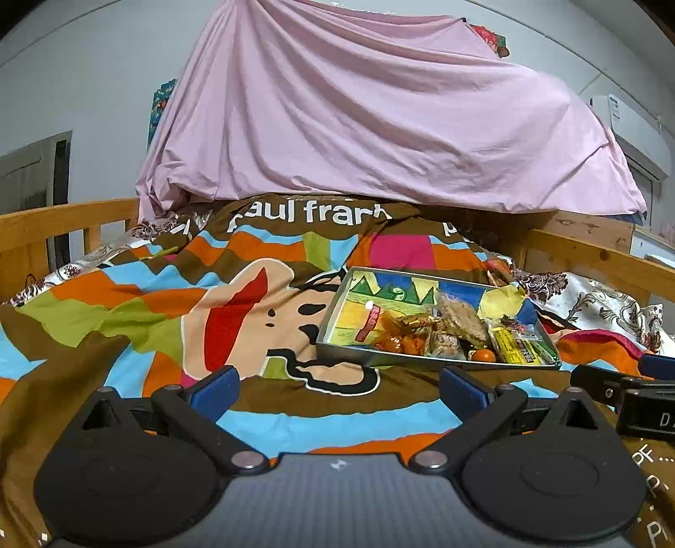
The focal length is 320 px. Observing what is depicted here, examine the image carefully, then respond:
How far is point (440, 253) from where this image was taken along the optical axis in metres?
0.664

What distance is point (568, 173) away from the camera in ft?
2.103

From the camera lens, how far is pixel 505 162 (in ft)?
2.257

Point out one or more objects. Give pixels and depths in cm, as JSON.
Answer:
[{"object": "pink sheet", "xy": [380, 127], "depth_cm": 75.2}, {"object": "shallow metal tray", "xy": [338, 350], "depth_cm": 39.9}, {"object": "bright cartoon-print blanket", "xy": [169, 304], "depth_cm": 36.0}]

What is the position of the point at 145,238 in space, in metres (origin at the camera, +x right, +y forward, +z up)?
(-0.437, 0.597, 0.123)

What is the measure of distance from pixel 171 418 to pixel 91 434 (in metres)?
0.026

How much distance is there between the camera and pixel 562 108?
613 mm

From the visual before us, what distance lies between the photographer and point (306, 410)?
0.311m

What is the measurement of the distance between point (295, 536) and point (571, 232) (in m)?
0.844

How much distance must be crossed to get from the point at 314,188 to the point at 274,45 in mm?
571

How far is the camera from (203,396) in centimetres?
10.6

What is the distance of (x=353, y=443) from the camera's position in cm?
26.6

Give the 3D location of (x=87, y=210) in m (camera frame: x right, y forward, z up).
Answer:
(-0.517, 0.467, 0.169)

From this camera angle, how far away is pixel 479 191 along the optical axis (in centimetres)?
73.1

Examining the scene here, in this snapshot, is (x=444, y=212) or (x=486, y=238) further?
(x=486, y=238)

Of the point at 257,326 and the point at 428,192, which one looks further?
the point at 428,192

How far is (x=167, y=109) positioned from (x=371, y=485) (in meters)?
1.065
